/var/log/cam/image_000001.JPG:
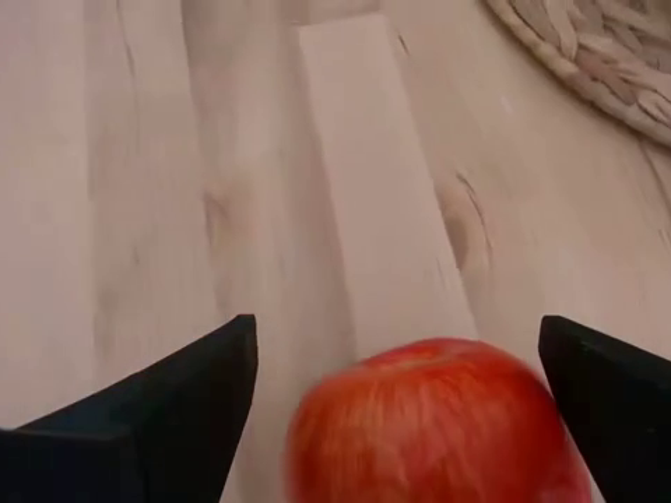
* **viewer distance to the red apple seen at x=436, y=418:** 9.0 centimeters
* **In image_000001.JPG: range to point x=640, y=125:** 17.6 centimeters
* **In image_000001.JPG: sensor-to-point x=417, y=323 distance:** 16.4 centimeters
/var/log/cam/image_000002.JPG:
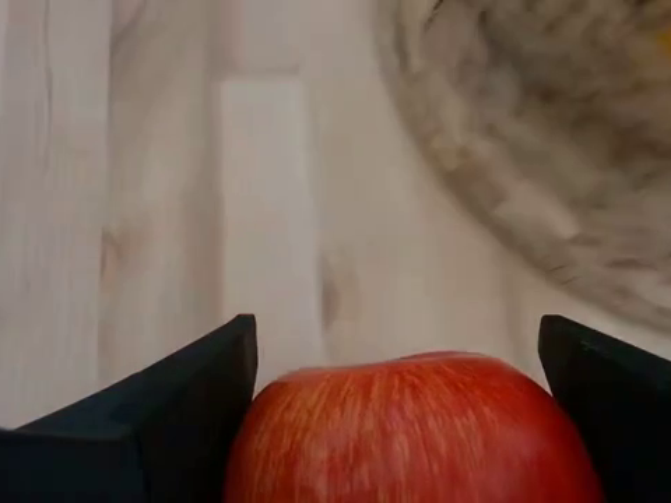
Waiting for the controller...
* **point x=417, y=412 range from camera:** 7.5 centimeters
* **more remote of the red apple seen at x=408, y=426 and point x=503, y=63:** point x=503, y=63
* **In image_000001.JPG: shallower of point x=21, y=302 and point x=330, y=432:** point x=330, y=432
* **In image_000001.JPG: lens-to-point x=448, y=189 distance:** 18.1 centimeters
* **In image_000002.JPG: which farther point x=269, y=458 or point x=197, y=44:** point x=197, y=44
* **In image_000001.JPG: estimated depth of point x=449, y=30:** 20.7 centimeters
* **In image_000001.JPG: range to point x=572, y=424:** 9.2 centimeters
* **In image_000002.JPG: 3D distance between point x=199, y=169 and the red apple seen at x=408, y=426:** 17.2 centimeters
